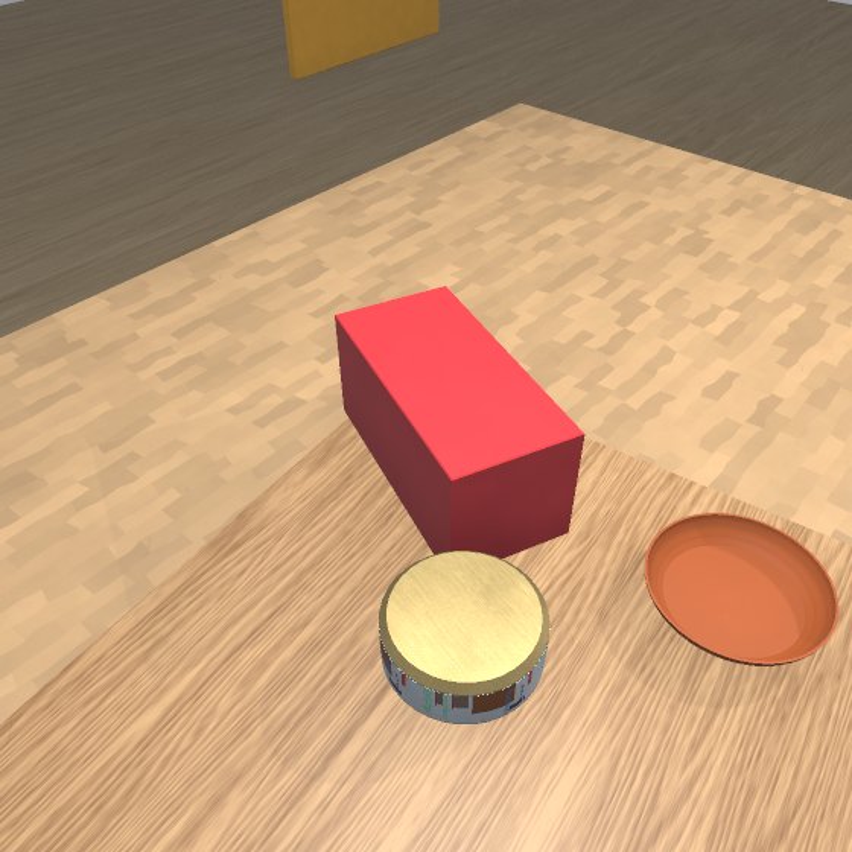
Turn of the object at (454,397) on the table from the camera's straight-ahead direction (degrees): 25°
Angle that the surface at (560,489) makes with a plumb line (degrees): 0°
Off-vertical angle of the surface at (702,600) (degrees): 90°
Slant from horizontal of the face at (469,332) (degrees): 0°
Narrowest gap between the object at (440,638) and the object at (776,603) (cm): 6.0cm
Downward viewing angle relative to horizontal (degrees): 42°
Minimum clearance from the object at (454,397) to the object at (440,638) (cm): 0.4cm
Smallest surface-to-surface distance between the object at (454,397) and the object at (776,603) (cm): 4.7cm
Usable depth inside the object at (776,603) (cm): 1.5cm
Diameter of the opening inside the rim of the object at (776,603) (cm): 9.7cm
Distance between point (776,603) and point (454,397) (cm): 20.9cm
